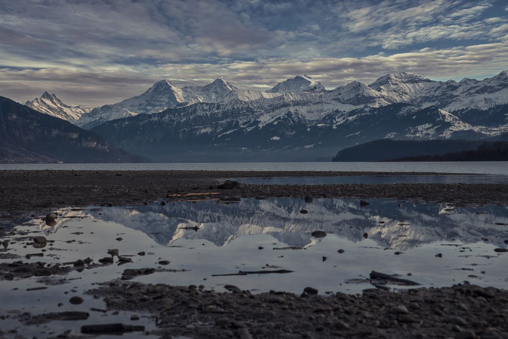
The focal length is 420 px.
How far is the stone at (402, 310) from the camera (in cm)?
929.7
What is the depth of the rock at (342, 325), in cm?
853.9
